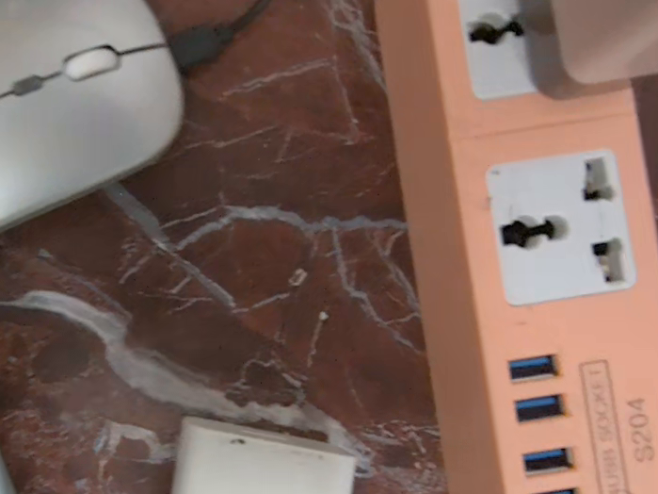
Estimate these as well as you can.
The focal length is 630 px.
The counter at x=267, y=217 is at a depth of 0.20 metres.
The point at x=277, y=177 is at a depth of 0.20 metres.
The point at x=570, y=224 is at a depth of 0.19 metres.
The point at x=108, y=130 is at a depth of 0.16 metres.
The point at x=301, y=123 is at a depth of 0.20 metres.
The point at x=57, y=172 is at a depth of 0.16 metres.
